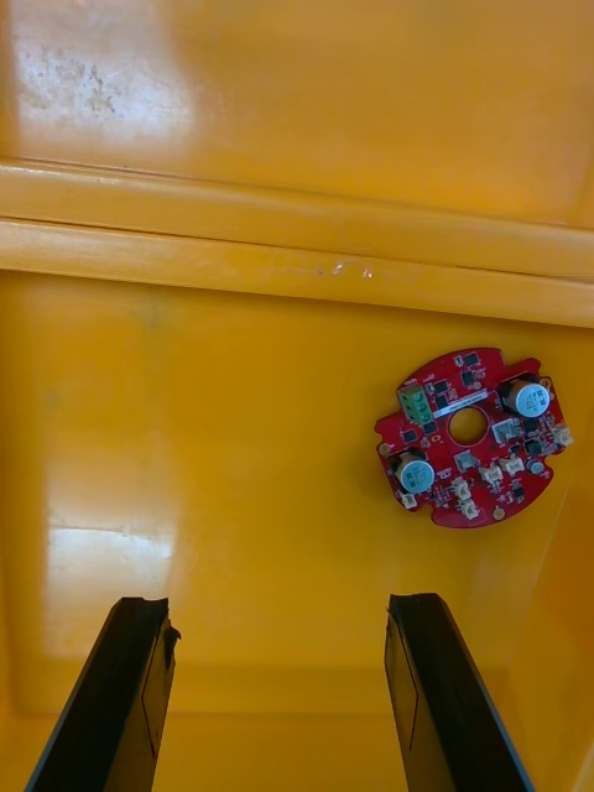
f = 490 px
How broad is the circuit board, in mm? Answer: 89 mm
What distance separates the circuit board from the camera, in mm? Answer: 239 mm
